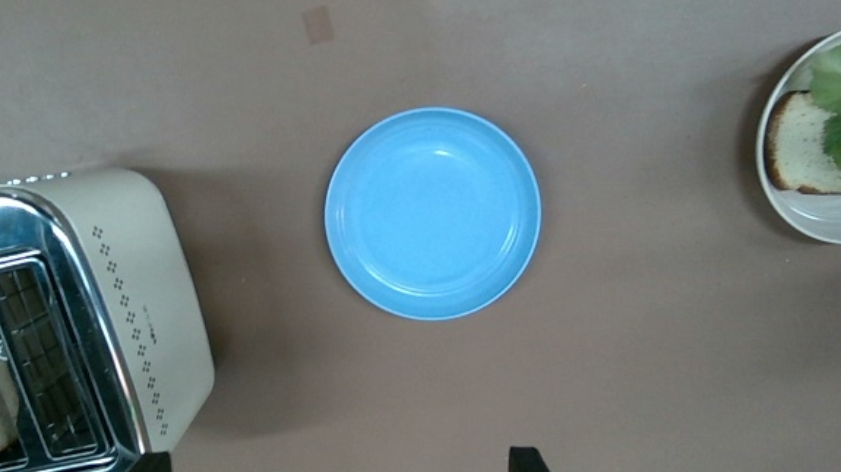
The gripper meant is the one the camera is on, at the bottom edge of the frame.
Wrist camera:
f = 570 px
The gripper-frame move from the fingertips to the toaster is 7.6 inches to the left, 1.3 inches up and 8.2 inches forward.
Relative to where the gripper currently aims, the blue plate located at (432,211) lies 2.3 inches to the right and 2.5 inches up.
To be level with the blue plate, the gripper must still advance 14.9 inches.
